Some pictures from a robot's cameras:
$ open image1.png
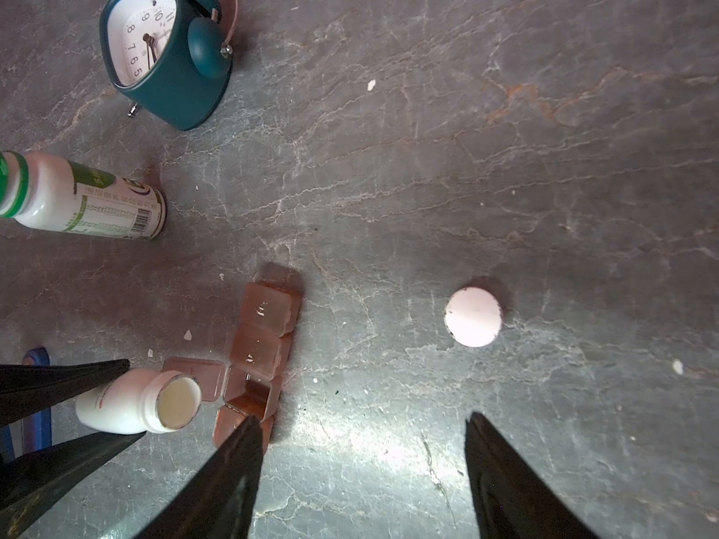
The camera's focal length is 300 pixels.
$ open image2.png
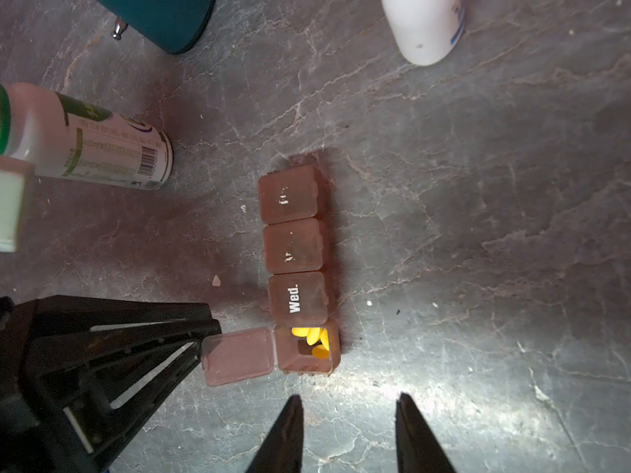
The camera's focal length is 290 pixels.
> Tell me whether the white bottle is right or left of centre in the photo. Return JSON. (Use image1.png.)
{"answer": "left"}
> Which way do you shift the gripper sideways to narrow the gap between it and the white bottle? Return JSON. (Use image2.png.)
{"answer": "left"}
